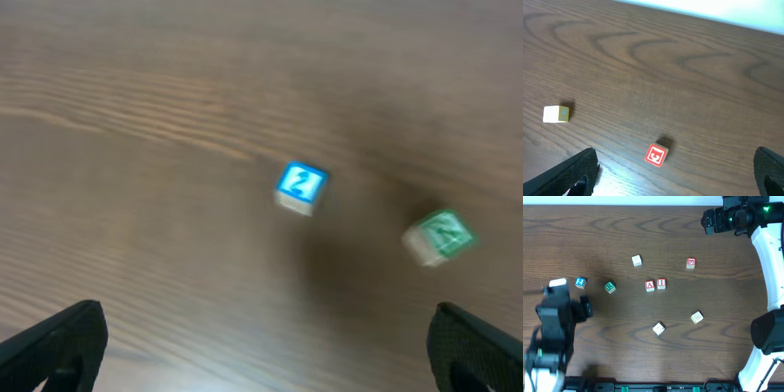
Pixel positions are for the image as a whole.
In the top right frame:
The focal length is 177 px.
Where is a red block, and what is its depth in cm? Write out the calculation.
Location: (655, 155)
Edge pixels: (651, 164), (660, 146)
Apparent span = sqrt((660 - 651)**2 + (164 - 146)**2) = 20 px
Actual span ~ 3.3 cm
Depth = focal length * actual span / apparent span = 177 * 3.3 / 20 = 29.2 cm
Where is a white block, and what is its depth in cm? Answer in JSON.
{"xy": [556, 113], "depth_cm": 33.0}
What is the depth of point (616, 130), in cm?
34.3
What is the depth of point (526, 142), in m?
0.356
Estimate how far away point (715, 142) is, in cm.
32.1
